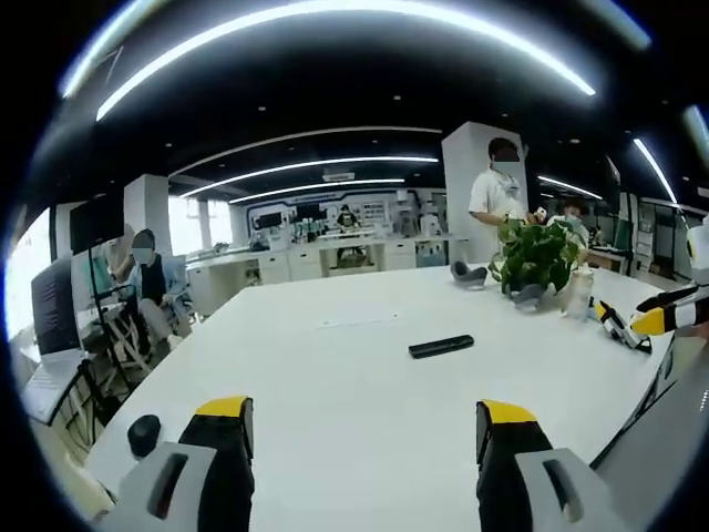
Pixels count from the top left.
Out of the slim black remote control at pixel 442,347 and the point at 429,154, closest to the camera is the slim black remote control at pixel 442,347.
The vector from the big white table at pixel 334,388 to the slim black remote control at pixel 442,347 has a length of 9.5 inches.
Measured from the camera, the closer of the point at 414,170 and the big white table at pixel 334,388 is the big white table at pixel 334,388.
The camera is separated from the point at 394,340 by 20.9 inches.
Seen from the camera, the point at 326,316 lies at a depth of 28.0 inches.
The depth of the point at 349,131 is 115.6 inches.
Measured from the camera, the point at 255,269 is 129.8 inches away.
